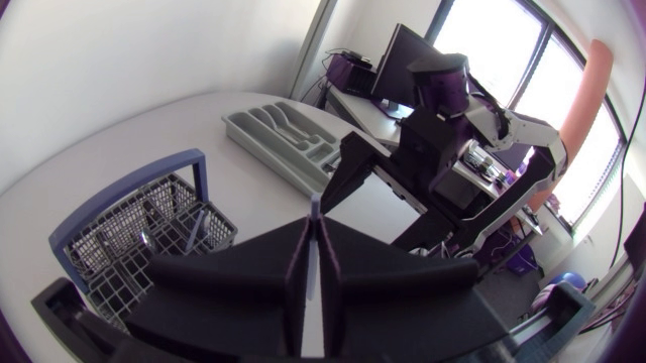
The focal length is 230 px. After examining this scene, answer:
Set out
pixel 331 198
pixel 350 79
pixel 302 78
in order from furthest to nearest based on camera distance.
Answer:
pixel 350 79
pixel 302 78
pixel 331 198

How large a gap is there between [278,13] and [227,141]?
70.6 cm

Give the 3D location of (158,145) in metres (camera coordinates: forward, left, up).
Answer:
(0.494, 0.399, 0.048)

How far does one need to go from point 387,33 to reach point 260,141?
1895 millimetres

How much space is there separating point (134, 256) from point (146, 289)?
0.04 metres

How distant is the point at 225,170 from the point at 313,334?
0.40m

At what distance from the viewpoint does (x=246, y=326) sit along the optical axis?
3.2cm

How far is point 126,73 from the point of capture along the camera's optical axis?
1.459 feet

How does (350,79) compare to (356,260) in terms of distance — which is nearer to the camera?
(356,260)

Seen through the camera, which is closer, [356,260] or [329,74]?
[356,260]

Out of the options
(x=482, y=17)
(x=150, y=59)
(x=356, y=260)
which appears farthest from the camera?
(x=482, y=17)

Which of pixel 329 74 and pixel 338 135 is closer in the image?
pixel 338 135

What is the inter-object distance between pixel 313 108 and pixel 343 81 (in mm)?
465

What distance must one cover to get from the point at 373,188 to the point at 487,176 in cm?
116.1

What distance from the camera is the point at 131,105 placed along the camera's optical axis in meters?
0.52

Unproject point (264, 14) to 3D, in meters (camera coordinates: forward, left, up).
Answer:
(0.829, 0.212, 0.654)

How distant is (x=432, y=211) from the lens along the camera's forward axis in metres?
0.18

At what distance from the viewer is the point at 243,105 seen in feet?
2.66

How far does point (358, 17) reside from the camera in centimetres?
186.0

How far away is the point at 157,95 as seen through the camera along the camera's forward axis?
60.3cm

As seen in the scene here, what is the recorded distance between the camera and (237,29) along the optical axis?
0.76 meters

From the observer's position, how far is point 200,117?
652mm

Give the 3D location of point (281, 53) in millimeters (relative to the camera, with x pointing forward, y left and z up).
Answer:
(1141, 177, 605)
